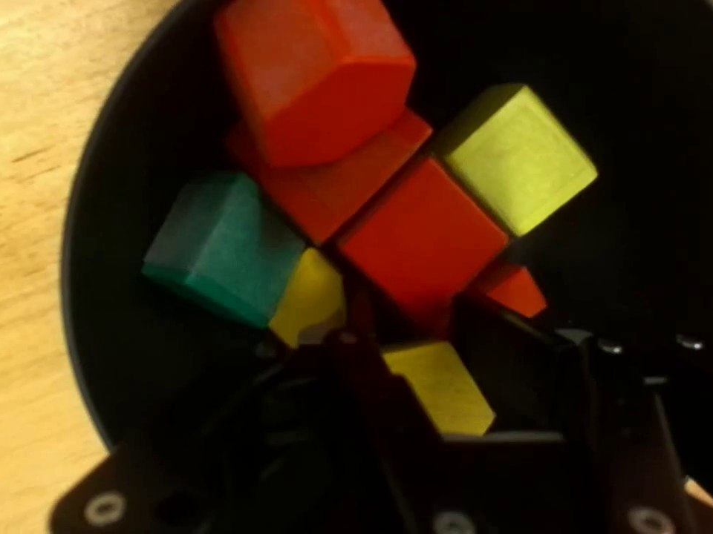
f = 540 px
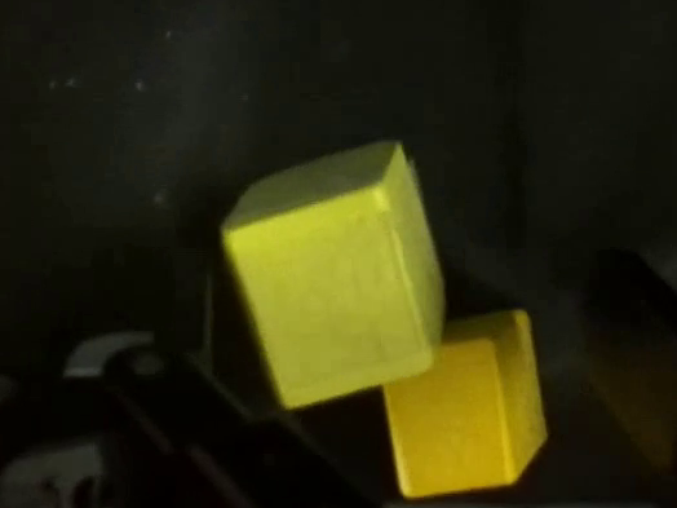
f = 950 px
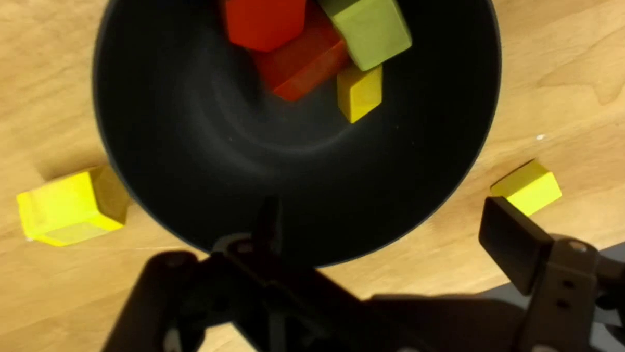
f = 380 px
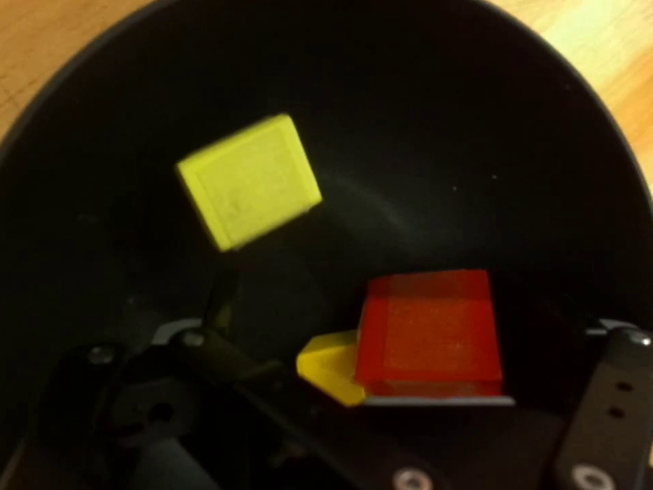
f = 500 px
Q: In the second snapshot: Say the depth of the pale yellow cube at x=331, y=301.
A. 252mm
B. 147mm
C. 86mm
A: B. 147mm
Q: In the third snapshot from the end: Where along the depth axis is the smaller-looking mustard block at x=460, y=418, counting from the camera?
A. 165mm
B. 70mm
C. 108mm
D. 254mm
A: A. 165mm
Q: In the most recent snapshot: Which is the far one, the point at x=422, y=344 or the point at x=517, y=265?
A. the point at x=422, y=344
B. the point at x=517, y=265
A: B. the point at x=517, y=265
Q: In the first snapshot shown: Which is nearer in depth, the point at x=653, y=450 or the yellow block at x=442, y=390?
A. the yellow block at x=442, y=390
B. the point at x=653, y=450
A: B. the point at x=653, y=450
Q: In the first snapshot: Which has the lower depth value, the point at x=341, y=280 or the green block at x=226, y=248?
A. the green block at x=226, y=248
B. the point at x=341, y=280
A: A. the green block at x=226, y=248
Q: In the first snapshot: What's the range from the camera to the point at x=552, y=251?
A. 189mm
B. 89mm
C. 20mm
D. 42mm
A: A. 189mm
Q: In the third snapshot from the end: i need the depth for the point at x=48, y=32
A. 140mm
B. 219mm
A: A. 140mm
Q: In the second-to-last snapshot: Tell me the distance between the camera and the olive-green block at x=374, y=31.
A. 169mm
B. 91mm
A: A. 169mm
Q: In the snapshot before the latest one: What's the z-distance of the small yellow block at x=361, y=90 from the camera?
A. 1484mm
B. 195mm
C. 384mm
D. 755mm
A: B. 195mm
